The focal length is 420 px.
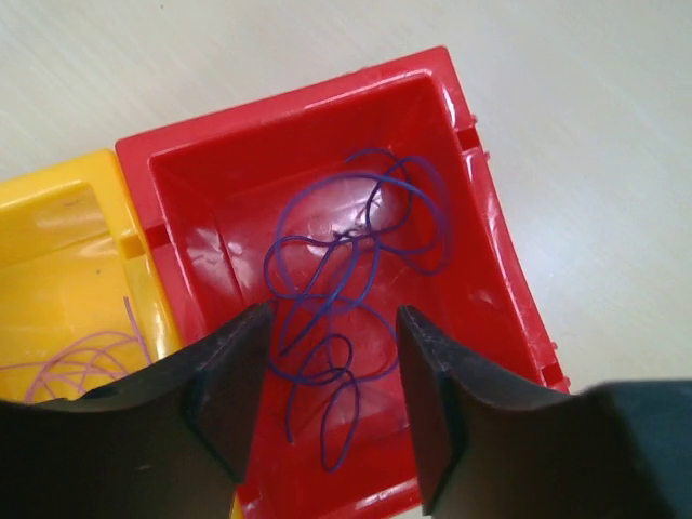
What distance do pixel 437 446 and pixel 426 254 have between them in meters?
0.144

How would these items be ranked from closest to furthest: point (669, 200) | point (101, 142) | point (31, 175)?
point (31, 175), point (101, 142), point (669, 200)

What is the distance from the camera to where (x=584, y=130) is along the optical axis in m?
0.234

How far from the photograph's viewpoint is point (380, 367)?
21.9cm

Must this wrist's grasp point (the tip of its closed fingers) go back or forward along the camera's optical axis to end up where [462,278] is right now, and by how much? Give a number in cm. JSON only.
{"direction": "forward", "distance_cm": 3.4}

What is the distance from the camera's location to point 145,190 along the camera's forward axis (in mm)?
138

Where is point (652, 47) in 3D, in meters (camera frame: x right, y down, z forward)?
(0.173, -0.124, 0.238)

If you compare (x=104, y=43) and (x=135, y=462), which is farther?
(x=104, y=43)

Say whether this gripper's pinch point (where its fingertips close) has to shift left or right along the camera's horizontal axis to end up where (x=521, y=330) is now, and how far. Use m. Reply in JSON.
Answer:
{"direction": "right", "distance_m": 0.067}

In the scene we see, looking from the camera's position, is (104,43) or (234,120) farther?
(104,43)

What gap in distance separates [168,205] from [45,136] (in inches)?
4.92

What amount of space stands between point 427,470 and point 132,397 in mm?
64

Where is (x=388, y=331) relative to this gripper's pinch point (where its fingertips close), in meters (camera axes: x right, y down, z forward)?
(0.026, 0.018, 0.071)

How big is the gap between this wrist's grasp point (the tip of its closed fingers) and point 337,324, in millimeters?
70

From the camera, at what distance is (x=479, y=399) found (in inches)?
2.62

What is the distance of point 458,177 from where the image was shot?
0.502ft

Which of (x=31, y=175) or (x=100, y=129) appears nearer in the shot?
(x=31, y=175)

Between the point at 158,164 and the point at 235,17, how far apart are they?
0.409 ft

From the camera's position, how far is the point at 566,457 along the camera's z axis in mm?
41

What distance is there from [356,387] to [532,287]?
0.110m

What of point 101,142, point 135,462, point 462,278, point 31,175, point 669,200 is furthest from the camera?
point 669,200

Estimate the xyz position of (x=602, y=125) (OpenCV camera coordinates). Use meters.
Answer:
(0.142, -0.078, 0.235)

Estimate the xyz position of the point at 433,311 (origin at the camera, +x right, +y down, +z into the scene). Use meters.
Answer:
(0.044, 0.024, 0.222)

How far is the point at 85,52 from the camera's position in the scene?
215 mm

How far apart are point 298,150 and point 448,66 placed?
67 mm

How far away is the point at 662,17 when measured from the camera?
0.239 meters

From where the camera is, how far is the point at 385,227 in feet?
0.724
